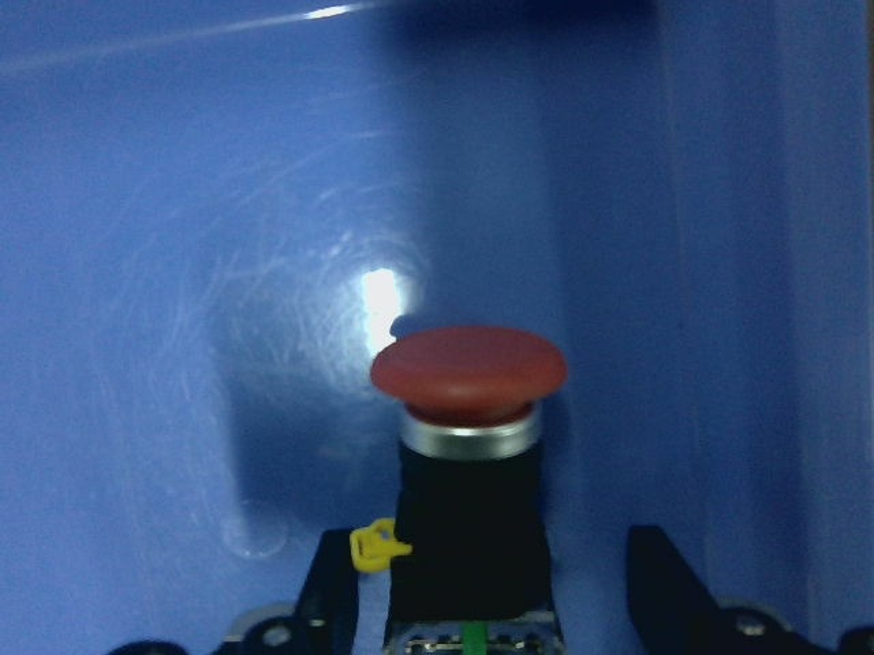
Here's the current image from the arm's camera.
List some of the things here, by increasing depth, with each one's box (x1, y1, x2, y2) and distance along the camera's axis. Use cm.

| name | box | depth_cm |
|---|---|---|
| red emergency stop button | [371, 326, 567, 426] | 11.1 |
| blue plastic bin | [0, 0, 874, 654] | 14.1 |

